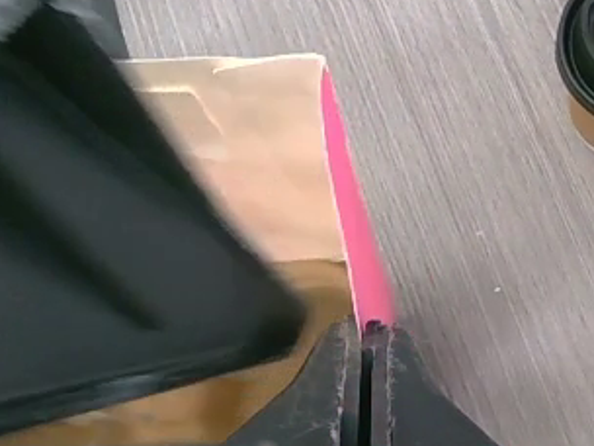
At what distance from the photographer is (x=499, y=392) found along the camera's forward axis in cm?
41.4

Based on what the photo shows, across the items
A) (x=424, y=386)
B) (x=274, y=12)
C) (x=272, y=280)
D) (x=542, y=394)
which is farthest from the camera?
(x=274, y=12)

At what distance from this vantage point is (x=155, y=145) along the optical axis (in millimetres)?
126

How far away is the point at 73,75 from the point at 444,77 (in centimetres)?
37.8

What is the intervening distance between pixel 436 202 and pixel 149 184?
0.34 metres

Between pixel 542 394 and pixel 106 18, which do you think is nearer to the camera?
pixel 542 394

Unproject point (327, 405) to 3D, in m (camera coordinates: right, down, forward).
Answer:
(0.004, 0.024, 0.099)

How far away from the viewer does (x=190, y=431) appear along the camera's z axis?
37.2 centimetres

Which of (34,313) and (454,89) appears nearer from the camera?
(34,313)

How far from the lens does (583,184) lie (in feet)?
1.41

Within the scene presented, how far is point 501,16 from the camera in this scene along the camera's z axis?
467mm

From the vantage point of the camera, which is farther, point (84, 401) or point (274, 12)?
point (274, 12)

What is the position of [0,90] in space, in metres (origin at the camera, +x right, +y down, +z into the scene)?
(-0.041, -0.018, 0.112)

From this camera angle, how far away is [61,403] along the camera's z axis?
0.11 metres

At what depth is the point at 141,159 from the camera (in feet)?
0.42

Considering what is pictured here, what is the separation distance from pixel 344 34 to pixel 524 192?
6.09 inches

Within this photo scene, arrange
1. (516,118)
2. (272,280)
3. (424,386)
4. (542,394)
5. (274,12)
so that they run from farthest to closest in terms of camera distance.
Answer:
(274,12)
(516,118)
(542,394)
(272,280)
(424,386)

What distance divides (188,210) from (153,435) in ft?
0.87

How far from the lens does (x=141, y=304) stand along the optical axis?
124 mm

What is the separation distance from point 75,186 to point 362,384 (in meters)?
0.05

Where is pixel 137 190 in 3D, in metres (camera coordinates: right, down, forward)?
(-0.025, -0.005, 0.127)

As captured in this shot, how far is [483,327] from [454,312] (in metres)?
0.02

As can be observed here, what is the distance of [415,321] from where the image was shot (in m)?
0.44
